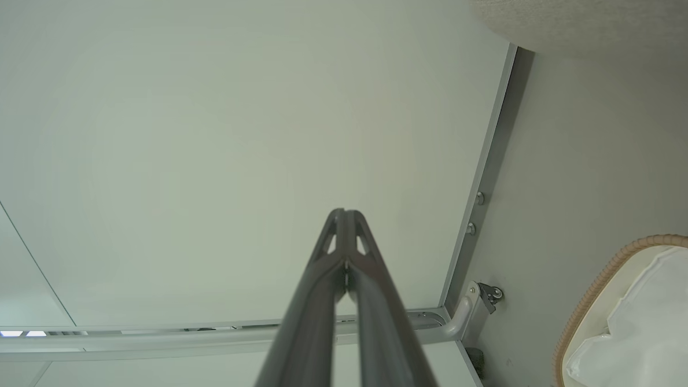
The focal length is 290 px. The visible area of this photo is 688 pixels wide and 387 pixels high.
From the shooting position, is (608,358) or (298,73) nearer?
(608,358)

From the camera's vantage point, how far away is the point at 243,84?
0.578 m

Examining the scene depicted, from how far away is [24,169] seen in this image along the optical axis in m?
0.577

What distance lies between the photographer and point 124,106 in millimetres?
562

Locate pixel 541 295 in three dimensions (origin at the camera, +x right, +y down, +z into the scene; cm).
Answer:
(43.3, 22.5, 61.9)

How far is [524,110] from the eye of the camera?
2.172 ft

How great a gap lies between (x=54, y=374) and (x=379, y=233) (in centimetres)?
91.5

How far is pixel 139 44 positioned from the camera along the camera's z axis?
521 millimetres

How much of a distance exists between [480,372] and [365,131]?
787 mm

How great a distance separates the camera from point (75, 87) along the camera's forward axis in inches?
21.00

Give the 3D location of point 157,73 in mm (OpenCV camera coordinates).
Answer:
(-375, -242, 547)

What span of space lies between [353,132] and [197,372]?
28.31 inches

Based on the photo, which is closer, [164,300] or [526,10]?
[526,10]

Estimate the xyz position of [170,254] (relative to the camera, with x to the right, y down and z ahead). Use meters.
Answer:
(-0.466, 0.165, 0.739)

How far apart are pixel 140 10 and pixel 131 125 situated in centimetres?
22.6

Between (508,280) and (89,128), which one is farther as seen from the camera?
(508,280)

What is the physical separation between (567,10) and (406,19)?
41.1 cm

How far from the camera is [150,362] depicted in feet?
2.316

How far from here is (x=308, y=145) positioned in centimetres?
65.2

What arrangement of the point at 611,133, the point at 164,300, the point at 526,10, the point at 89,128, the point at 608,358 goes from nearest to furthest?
the point at 526,10 → the point at 608,358 → the point at 611,133 → the point at 89,128 → the point at 164,300

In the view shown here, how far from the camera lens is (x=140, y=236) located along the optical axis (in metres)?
0.702

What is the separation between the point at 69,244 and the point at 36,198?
0.141m

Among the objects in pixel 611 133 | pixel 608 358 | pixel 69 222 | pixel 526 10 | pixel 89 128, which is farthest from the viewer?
pixel 69 222
